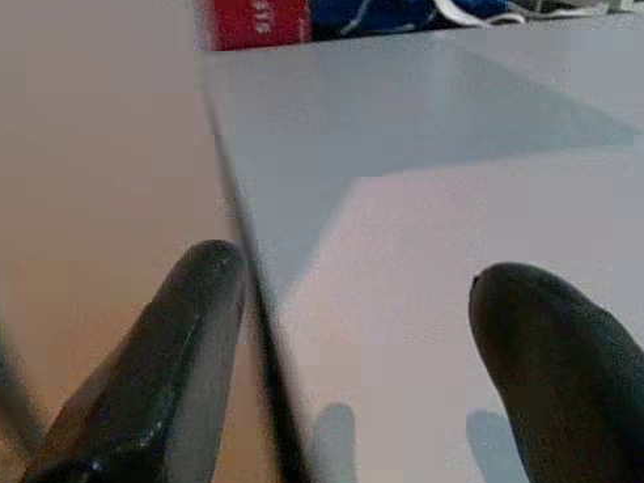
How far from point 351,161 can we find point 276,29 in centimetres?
44.0

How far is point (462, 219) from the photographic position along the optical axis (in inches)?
12.78

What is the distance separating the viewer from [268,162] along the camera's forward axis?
1.346 ft

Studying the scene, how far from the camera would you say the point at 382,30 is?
87.8cm

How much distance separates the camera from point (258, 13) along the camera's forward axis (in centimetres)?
74.5

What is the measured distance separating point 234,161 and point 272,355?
214 mm

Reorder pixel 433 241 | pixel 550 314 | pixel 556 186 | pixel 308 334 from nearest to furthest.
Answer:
pixel 550 314
pixel 308 334
pixel 433 241
pixel 556 186

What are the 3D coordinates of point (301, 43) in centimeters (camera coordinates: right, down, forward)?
(-2.9, -28.7, 77.0)

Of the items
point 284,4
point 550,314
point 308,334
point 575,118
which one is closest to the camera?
point 550,314

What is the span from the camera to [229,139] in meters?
0.458

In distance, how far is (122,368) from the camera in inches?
2.59

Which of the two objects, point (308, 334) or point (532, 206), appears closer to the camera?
point (308, 334)

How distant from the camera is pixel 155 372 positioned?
6.5cm

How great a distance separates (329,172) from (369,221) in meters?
0.078

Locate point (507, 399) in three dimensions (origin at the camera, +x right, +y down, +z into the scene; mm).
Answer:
(33, 28, 95)

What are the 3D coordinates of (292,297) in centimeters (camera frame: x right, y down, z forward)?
(-1.4, 2.8, 26.4)

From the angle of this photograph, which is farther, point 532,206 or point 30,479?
point 532,206

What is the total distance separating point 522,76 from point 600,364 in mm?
595

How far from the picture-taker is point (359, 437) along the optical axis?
0.628ft

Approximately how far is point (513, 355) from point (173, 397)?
5.7 centimetres

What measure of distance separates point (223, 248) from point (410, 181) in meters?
0.290

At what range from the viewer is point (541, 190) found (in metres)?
0.353

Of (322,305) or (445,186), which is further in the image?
(445,186)
